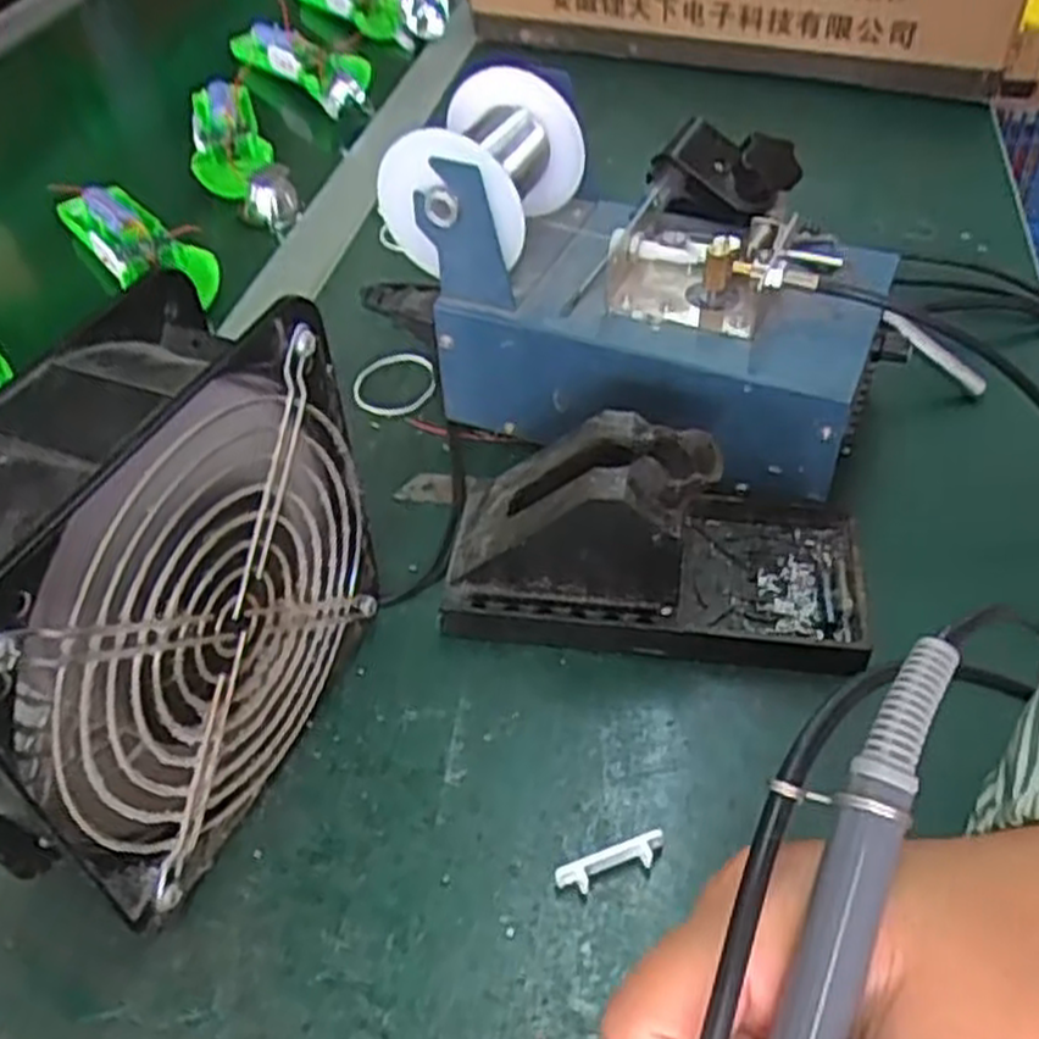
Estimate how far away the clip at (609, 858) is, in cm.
30.8
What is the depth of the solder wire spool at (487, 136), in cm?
41.9
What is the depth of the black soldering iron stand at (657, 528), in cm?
37.4
